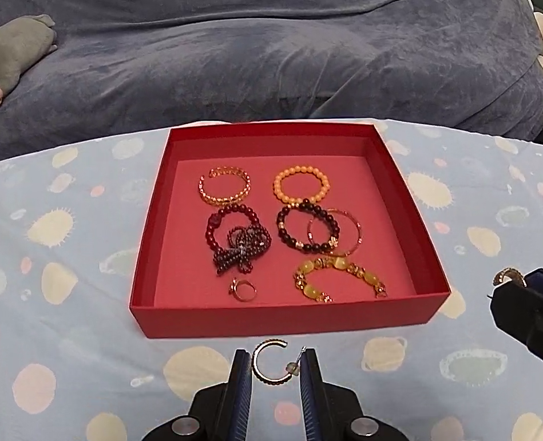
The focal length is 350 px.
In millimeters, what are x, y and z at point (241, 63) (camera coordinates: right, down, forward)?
(-74, -390, 811)

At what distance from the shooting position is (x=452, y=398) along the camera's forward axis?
0.225 m

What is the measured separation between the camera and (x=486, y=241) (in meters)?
0.341

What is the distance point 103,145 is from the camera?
0.453 metres

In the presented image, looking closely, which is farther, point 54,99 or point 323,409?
point 54,99

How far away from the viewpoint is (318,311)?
239 millimetres

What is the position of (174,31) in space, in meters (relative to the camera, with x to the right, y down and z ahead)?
(-0.295, -0.595, 0.955)

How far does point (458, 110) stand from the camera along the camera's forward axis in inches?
35.54

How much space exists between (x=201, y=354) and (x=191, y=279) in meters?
0.071

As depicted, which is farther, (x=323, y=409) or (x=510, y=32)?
(x=510, y=32)

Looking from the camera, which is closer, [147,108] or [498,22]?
[147,108]

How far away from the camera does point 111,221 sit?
35.0 cm

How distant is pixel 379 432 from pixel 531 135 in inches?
51.88

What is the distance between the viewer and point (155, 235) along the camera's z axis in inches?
12.01

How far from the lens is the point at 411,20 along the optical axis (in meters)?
1.012

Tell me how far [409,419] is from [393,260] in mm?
150

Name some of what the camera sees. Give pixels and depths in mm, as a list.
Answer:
- blue-grey velvety throw [250,22]: 980 mm
- pale blue cloth [44,296]: 278 mm

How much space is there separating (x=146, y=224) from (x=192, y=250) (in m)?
0.057
